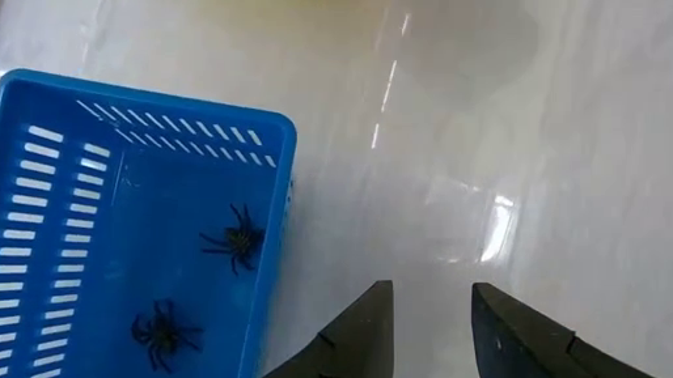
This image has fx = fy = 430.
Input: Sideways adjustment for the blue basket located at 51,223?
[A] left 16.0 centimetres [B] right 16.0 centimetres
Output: A
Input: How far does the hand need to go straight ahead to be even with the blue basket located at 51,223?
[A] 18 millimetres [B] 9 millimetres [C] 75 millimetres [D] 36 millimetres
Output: C
